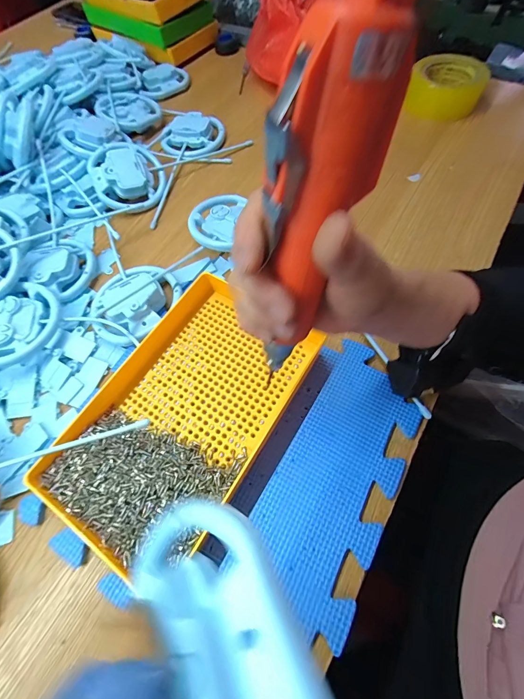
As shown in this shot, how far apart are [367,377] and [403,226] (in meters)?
0.231

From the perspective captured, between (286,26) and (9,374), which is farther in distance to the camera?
(286,26)

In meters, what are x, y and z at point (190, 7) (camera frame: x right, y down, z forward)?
(-0.151, -0.719, 0.639)

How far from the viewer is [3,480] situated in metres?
0.308

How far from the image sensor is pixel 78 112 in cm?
54.5

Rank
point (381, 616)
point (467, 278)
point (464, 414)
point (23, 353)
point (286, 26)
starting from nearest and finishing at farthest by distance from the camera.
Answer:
point (467, 278)
point (23, 353)
point (381, 616)
point (286, 26)
point (464, 414)

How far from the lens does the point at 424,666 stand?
1.389ft

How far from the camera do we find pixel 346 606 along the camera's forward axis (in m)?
0.259

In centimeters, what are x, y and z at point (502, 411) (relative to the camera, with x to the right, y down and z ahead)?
(49.0, 12.2, 71.2)

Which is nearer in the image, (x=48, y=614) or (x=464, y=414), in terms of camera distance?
(x=48, y=614)

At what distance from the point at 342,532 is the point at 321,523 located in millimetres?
17

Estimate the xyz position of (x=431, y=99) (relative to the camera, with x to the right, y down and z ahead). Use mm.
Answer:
(287, -426, 545)

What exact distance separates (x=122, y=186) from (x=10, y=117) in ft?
0.596

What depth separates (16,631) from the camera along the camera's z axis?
0.268 m

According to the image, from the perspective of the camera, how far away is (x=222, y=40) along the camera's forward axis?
2.220 ft

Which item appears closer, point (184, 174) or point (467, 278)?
point (467, 278)

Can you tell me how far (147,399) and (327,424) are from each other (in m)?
0.172

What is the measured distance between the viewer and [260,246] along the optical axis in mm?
155

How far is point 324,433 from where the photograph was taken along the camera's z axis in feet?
1.027

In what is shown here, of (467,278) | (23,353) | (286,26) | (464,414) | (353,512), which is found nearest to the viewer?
(467,278)

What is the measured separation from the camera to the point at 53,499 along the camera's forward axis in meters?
0.265

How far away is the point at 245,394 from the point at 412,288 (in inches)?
6.79

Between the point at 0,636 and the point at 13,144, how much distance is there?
1.793 ft
